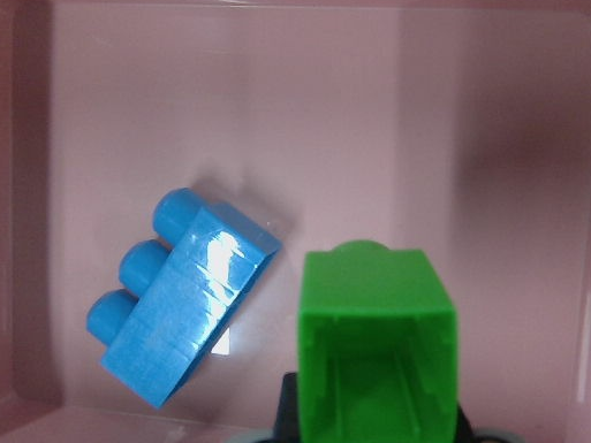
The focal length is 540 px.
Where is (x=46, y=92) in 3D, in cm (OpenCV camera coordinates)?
(-13.4, -7.0, 29.6)

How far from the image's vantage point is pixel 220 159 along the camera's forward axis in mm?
281

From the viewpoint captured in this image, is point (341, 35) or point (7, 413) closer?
point (341, 35)

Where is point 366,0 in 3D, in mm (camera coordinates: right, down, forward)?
(34, -105, 251)

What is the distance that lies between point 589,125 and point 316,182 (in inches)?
5.25

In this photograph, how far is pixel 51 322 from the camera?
1.013 ft

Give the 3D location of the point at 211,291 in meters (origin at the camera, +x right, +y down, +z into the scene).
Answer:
(-0.039, 0.032, 0.251)

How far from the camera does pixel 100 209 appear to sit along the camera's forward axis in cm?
29.6

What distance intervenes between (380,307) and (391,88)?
0.163 metres

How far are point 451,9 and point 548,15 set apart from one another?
4.5 cm

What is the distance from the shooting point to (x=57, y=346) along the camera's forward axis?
0.310m

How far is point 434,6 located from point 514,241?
0.392ft

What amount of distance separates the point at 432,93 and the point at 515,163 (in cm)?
5.3

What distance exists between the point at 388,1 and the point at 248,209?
0.404 feet

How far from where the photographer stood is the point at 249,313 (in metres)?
0.285

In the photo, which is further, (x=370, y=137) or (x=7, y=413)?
(x=7, y=413)

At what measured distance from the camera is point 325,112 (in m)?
0.268

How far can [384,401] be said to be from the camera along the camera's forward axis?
0.138 metres

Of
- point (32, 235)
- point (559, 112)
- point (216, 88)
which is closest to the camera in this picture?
point (559, 112)

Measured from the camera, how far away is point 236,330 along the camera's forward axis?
0.287 metres

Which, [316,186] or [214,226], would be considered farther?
[316,186]

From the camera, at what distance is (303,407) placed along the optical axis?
12.5cm

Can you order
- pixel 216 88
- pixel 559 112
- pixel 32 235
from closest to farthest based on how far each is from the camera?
pixel 559 112
pixel 216 88
pixel 32 235
